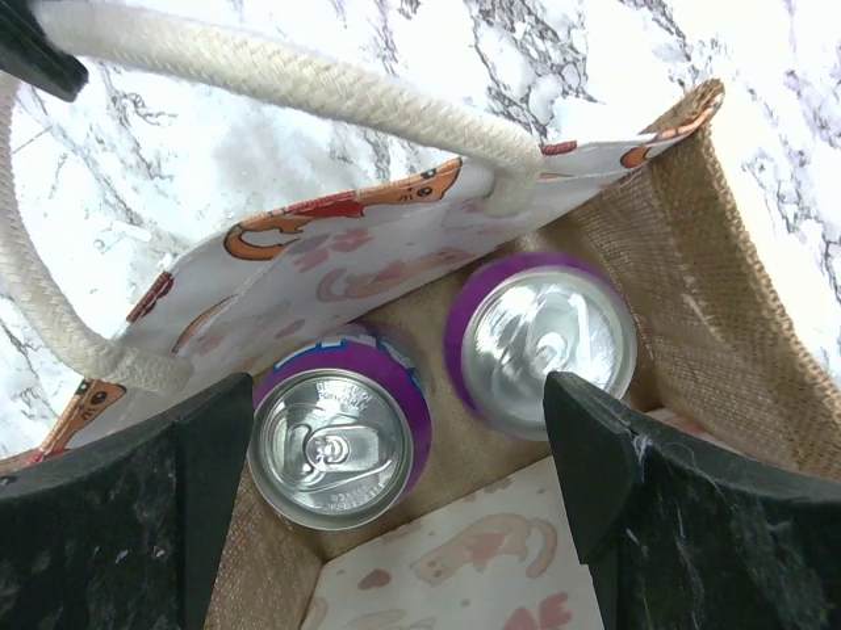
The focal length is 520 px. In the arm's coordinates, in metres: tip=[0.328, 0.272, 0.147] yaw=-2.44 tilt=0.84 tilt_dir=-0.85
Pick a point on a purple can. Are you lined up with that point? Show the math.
Purple can: pixel (343, 423)
Where the gripper would land if lowered straight down: (402, 367)
Offset right in the image ~ -0.019 m
Offset up in the image ~ -0.017 m
Image right, in the arm's axes = (cos(yaw), sin(yaw)) = (cos(-2.44), sin(-2.44)) = (-0.764, -0.645)
Image up, in the arm's axes = (-sin(yaw), cos(yaw)) = (0.645, -0.764)
Move = offset right * image right + offset up * image up = -0.019 * (-0.764, -0.645) + (-0.017) * (0.645, -0.764) = (0.004, 0.025) m
Goal = tip + move = (0.328, 0.272) + (0.004, 0.025) = (0.332, 0.297) m
Distance to move = sqrt(0.004**2 + 0.025**2) = 0.025 m
Lined up (within 0.02 m)? 0.025 >= 0.02, so no
